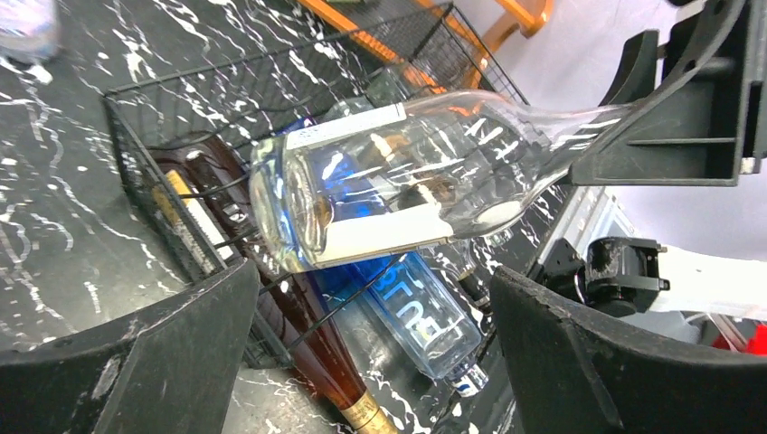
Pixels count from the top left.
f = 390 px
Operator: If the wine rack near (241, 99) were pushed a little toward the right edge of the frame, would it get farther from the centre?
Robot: no
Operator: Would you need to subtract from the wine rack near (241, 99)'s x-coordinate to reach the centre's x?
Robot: no
